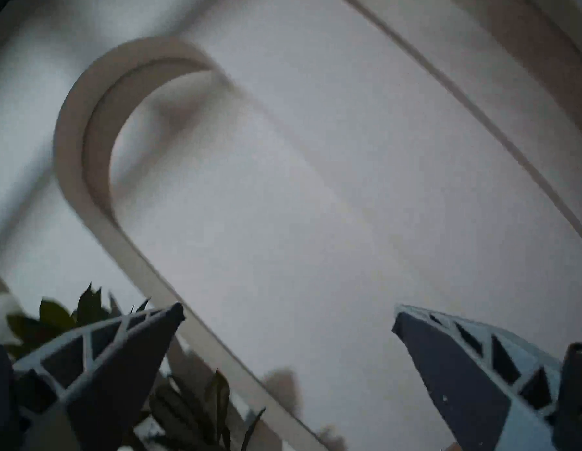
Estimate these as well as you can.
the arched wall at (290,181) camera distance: 126.2 cm
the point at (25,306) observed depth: 117.2 cm
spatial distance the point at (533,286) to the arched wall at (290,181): 98.6 cm
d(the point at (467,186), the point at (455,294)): 37.7 cm
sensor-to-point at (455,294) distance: 106.3 cm
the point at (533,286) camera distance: 103.0 cm
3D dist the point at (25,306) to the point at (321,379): 127.5 cm
